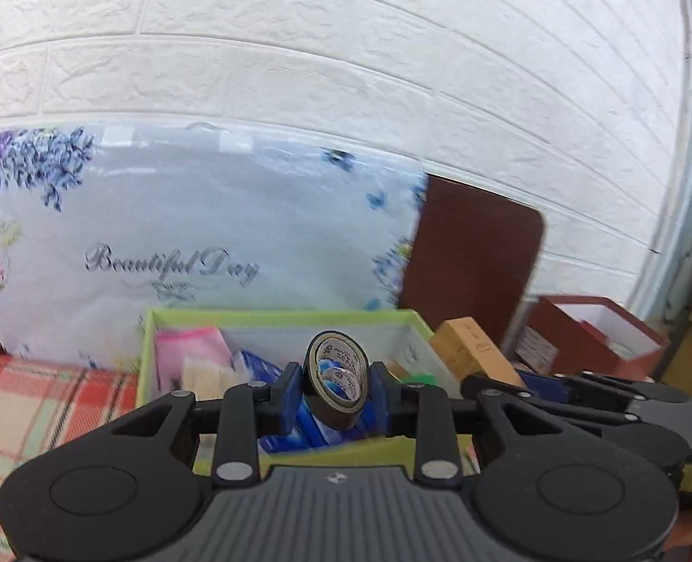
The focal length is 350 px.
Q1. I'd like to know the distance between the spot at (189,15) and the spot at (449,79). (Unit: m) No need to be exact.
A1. The direct distance between the spot at (189,15) and the spot at (449,79) works out to 0.27 meters.

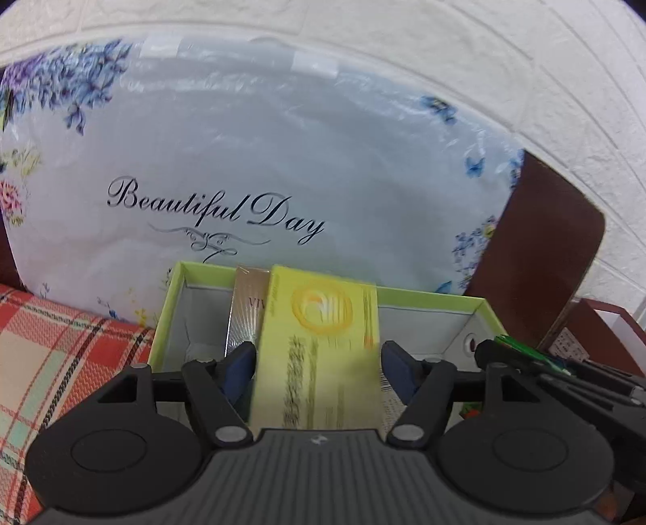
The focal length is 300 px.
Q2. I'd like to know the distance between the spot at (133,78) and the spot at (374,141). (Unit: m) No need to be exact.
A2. The direct distance between the spot at (133,78) and the spot at (374,141) works out to 0.18 meters.

